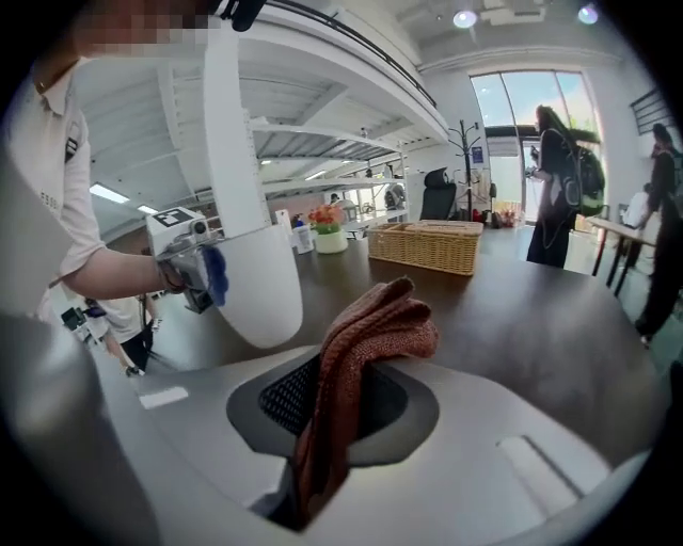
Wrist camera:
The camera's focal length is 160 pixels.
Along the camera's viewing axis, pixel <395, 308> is 9 centimeters out.
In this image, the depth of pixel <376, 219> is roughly 183 centimeters.
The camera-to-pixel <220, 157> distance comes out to 63 centimeters.
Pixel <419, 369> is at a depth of 7 centimeters.
